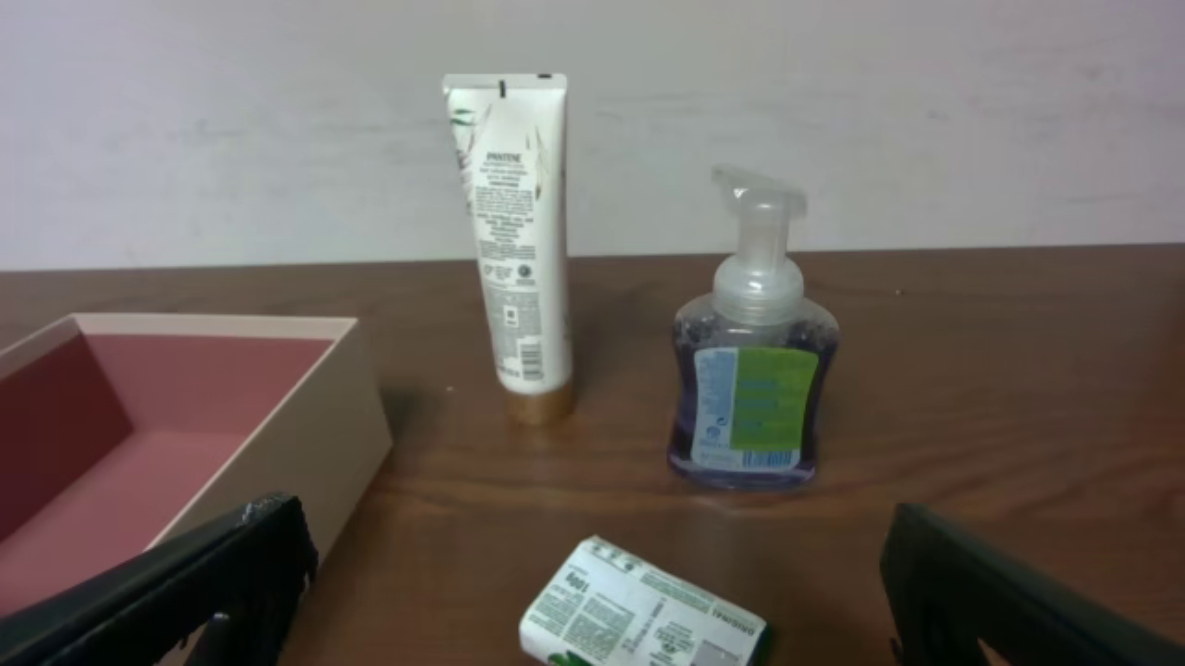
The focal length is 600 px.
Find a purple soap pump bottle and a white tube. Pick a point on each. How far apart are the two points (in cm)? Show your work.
Purple soap pump bottle: pixel (754, 333), depth ≈ 28.1 cm
White tube: pixel (504, 104), depth ≈ 30.8 cm
Gap across the image ≈ 16.9 cm
Depth gap = 30.8 − 28.1 = 2.7 cm
Total distance = √(gap across the image² + depth gap²) = √(16.9² + 2.7²) = 17.1 cm
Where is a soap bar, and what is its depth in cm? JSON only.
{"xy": [615, 613], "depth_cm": 24.0}
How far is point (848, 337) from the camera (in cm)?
46.2
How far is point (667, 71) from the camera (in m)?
0.533
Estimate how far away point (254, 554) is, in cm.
8.2
